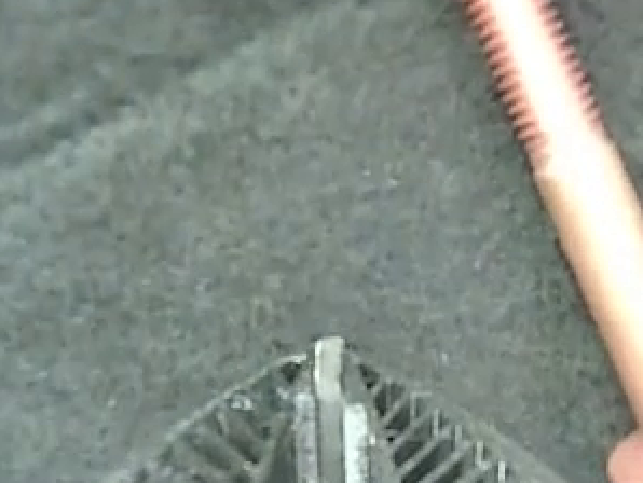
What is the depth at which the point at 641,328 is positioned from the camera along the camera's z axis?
0.146 metres

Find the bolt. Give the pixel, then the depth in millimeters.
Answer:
(596,205), 145 millimeters

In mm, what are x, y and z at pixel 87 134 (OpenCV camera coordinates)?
(-37, -17, 160)

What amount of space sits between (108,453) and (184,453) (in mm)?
60

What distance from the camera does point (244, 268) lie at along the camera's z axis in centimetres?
16.1

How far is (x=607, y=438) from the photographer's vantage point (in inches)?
6.29

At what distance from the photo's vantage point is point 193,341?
0.537ft

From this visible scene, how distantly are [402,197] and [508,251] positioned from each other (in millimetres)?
19

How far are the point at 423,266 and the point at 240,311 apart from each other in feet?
0.101

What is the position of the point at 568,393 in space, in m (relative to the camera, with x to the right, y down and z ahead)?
(0.041, 0.025, 0.159)

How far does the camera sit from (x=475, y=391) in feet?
0.526

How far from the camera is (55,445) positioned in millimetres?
170

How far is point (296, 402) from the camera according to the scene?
0.125 meters

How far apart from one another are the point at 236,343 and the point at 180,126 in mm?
36

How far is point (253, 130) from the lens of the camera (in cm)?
15.6
